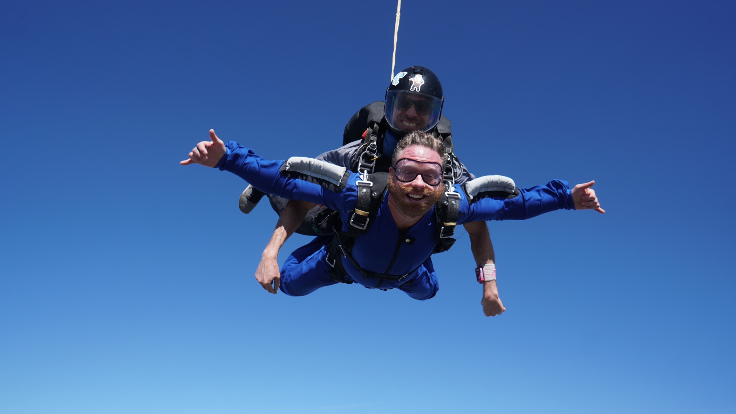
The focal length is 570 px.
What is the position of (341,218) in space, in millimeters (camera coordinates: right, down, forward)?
(-192, 83, 4137)

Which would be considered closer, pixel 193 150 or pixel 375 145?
pixel 193 150

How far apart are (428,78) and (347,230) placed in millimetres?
1395

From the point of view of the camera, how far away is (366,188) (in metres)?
3.86

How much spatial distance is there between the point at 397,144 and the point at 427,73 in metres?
0.73

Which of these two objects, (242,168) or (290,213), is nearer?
(242,168)

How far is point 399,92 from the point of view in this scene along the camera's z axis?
441 cm

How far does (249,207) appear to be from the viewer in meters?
5.34

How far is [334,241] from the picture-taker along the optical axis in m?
4.62

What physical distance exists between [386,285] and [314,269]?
0.67m

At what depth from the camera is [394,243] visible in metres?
4.14

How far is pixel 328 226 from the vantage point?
4.62 metres

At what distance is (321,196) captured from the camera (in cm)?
398

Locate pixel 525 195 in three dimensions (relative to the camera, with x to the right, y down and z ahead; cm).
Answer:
(115, -8, 416)

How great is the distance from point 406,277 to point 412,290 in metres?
0.65

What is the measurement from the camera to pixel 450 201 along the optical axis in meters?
3.93

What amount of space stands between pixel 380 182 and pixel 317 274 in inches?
57.4

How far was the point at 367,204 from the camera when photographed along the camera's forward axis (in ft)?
12.6

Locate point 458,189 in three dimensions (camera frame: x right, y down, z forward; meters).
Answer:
(0.65, -0.12, 4.07)

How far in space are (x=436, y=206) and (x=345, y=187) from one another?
2.13 feet

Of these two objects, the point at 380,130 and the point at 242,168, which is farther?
the point at 380,130
